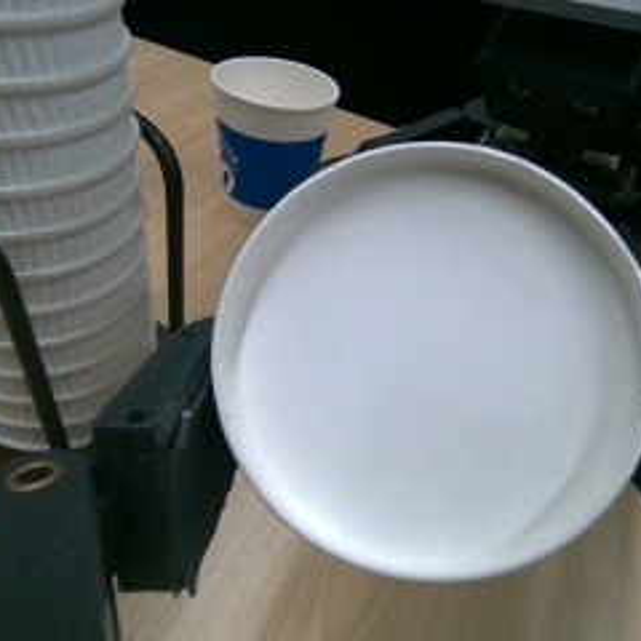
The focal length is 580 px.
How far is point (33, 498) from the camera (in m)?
0.061
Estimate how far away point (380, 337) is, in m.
0.079
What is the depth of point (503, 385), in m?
0.077
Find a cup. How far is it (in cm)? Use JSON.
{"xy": [287, 132], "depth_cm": 35.6}
